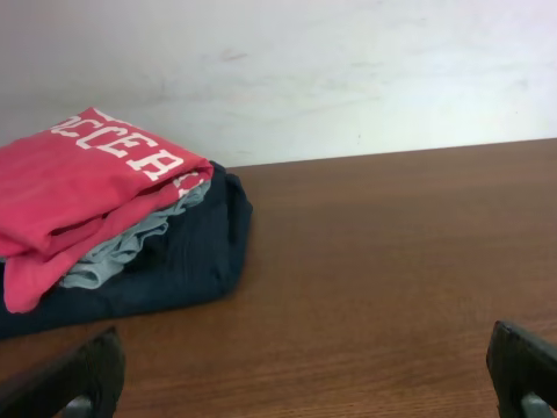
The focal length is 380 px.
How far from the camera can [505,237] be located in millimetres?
394

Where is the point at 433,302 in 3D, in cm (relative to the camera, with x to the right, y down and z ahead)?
(13.9, 8.4, 32.6)

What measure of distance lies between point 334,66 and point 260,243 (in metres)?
0.299

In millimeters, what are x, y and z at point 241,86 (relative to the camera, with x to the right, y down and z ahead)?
(-54, -184, 571)

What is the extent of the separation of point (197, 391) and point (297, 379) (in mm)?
73

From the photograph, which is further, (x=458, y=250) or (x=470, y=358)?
(x=458, y=250)

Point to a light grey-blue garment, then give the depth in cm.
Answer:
(110, 251), 33.9 cm

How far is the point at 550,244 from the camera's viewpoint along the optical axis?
14.77 inches

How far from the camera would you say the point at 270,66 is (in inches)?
21.92

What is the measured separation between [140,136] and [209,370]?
0.254 metres

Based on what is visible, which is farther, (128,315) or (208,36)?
(208,36)

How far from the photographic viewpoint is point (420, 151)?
61.7 centimetres

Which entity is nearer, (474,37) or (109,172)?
(109,172)

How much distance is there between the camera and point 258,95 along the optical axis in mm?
579

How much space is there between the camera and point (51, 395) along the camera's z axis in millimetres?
73

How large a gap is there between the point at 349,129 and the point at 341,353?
1.324ft

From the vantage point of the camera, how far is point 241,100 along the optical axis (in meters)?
0.582

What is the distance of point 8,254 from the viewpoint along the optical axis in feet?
0.962
